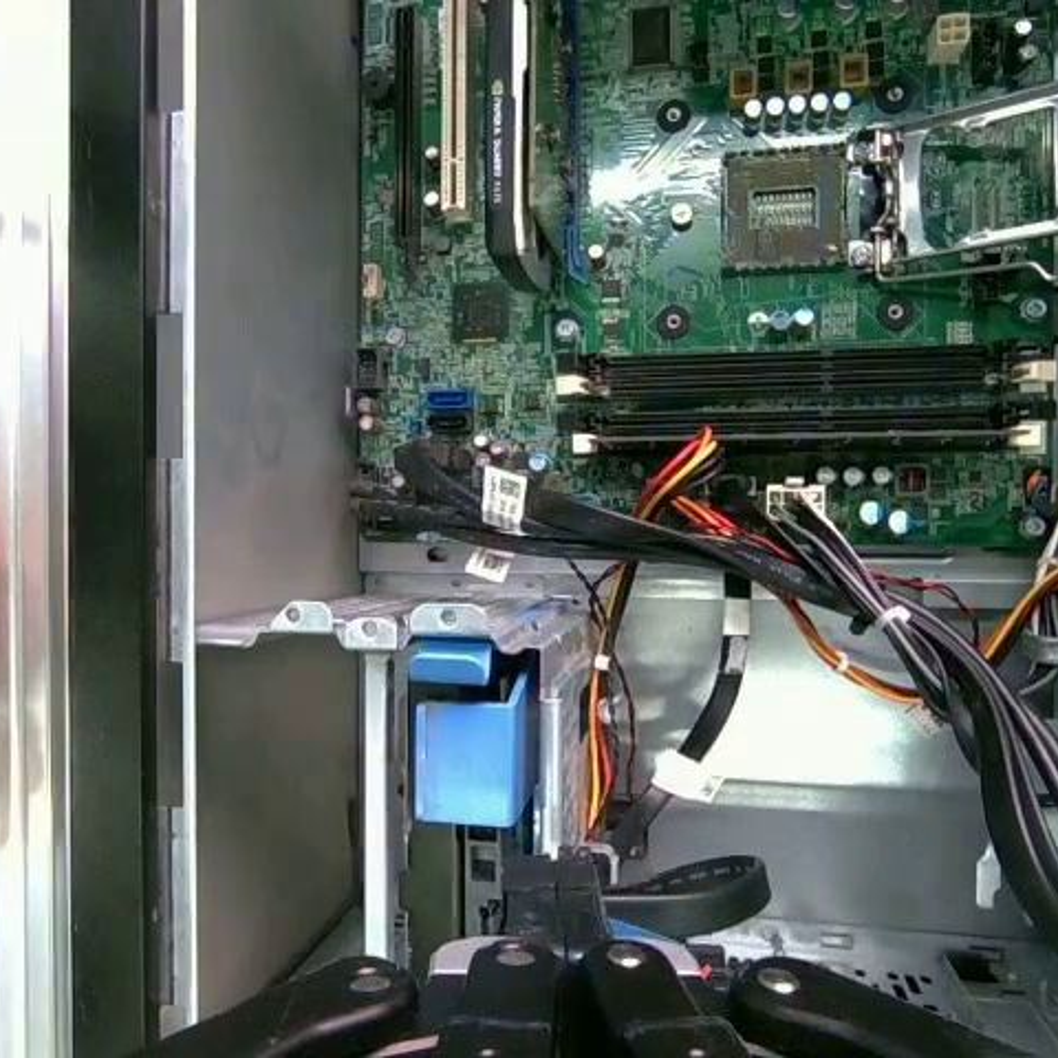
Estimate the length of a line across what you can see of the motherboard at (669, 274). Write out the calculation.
True size ~ 23.6 cm
Edges: (362, 274), (1043, 274)
Size in pixels = 1043 - 362 = 681 px
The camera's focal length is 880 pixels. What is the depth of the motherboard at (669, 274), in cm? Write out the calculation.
Distance = focal length * true size / size in pixels = 880 * 23.6 / 681 = 30.5 cm
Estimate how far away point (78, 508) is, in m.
0.189
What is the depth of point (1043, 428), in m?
0.280
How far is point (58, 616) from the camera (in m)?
0.392
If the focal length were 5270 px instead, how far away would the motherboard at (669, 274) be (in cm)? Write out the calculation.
Distance = focal length * true size / size in pixels = 5270 * 23.6 / 681 = 182.6 cm
